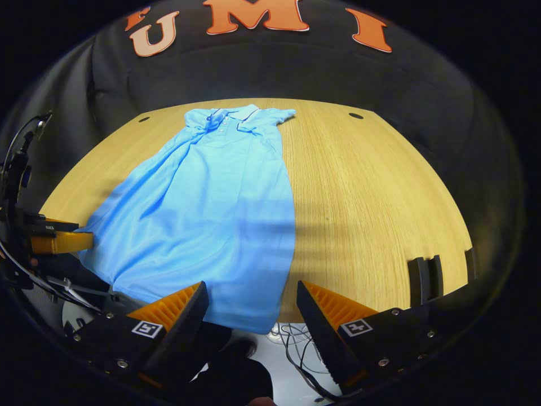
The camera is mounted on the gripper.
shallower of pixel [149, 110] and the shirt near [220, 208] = the shirt near [220, 208]
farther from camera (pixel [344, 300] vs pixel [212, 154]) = pixel [212, 154]
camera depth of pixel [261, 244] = 18 centimetres
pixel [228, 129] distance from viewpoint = 38 centimetres
